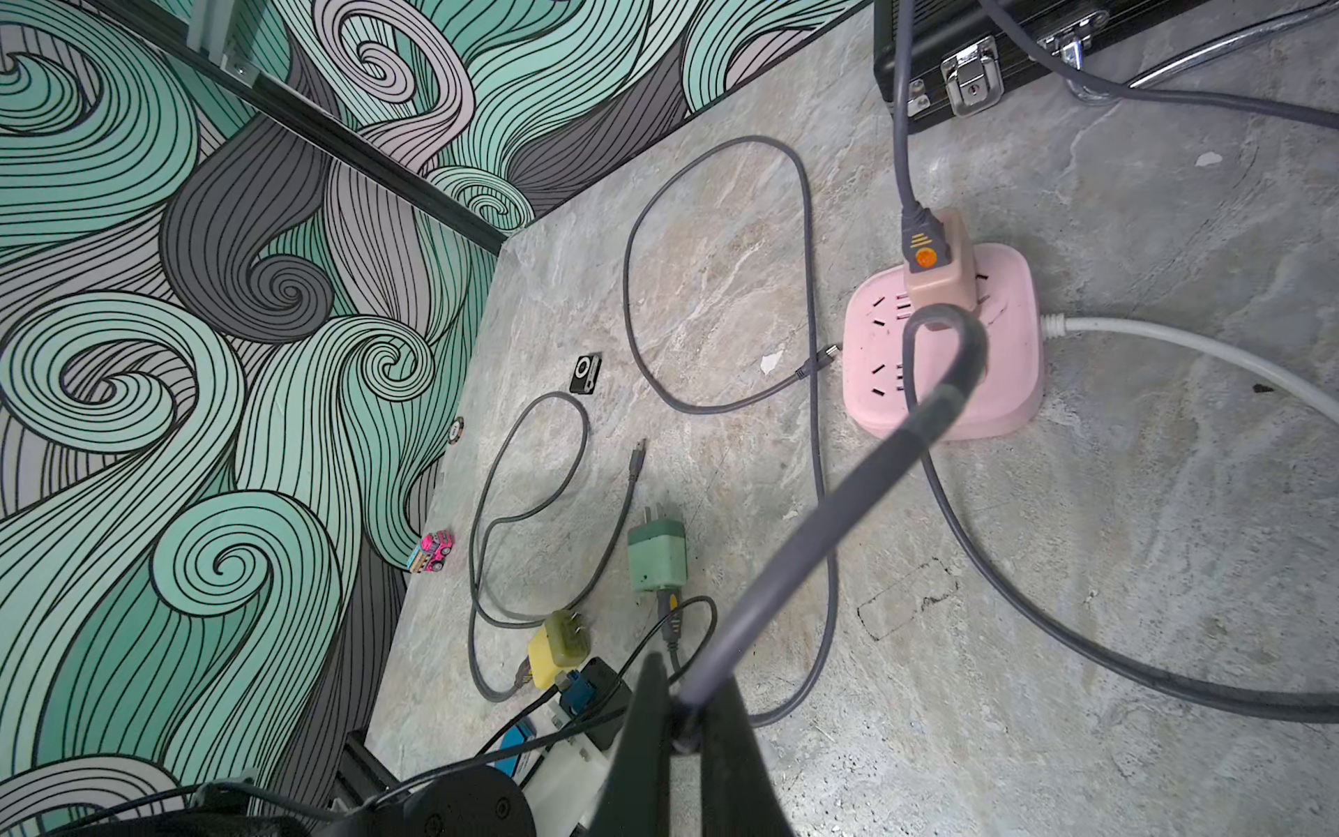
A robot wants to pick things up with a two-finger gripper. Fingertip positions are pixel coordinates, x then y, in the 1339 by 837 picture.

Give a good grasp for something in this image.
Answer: [[625, 569], [709, 576]]

